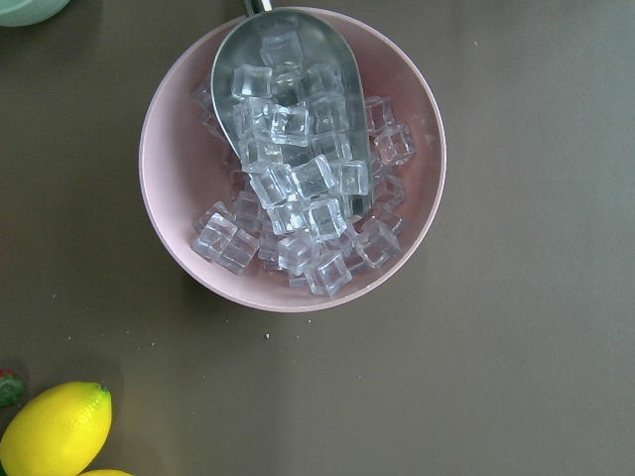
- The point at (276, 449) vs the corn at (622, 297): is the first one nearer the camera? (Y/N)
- no corn in this image
- Estimate how far from the lens the pink ice bowl at (292, 160) is. I need it in centimeters.
- roughly 30.5 cm
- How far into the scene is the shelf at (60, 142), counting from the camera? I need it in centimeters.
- not in frame
